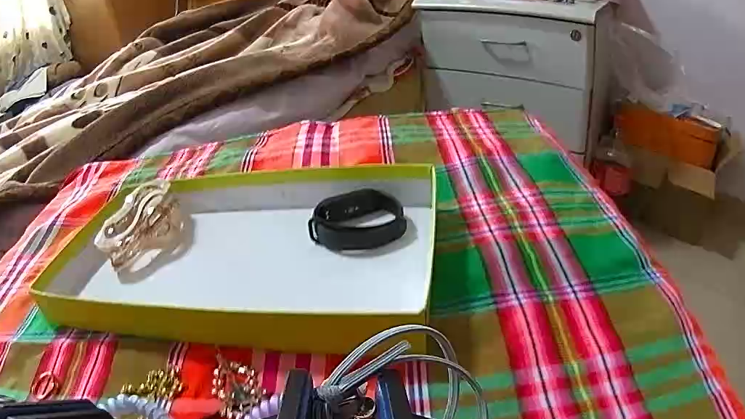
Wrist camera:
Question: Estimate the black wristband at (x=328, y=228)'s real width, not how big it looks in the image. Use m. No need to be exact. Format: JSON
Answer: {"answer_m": 0.07}

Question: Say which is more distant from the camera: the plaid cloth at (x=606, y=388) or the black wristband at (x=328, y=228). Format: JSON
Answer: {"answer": "black wristband"}

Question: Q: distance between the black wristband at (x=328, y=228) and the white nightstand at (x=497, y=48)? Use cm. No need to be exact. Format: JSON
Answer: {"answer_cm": 75}

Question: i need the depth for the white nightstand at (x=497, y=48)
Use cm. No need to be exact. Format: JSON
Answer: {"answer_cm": 80}

